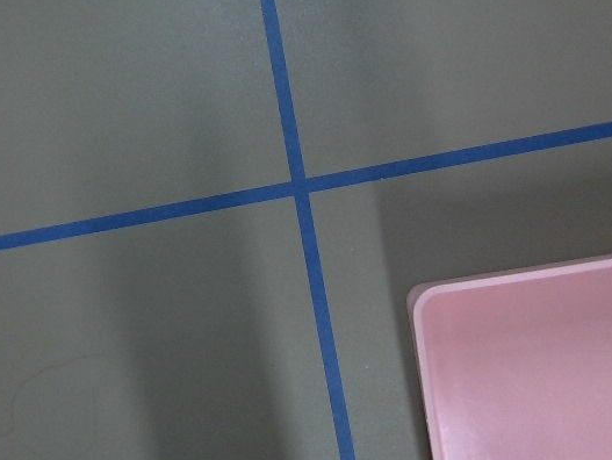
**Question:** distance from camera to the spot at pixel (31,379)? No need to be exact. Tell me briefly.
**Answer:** The depth is 0.38m.

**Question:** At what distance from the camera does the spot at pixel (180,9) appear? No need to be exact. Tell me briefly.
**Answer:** Looks like 0.38m.

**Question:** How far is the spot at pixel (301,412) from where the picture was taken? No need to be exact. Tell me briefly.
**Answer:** I'd estimate 0.37m.

